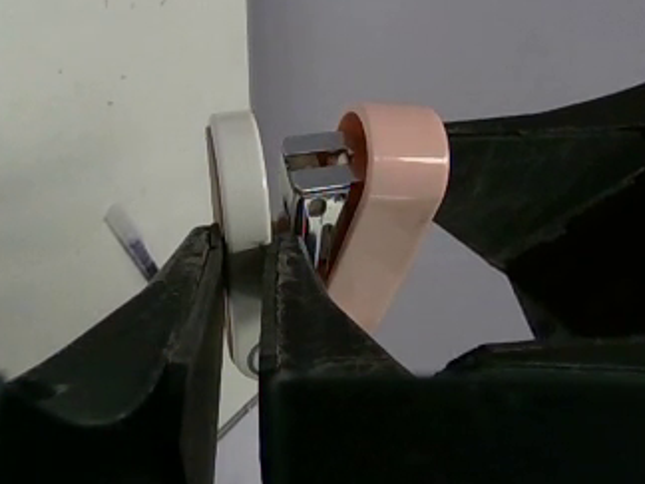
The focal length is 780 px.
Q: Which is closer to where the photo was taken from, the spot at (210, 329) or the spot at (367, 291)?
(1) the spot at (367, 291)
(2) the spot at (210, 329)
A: 2
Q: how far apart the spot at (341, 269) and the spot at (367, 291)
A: 1cm.
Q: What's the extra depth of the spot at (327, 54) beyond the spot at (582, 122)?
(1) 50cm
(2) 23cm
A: 1
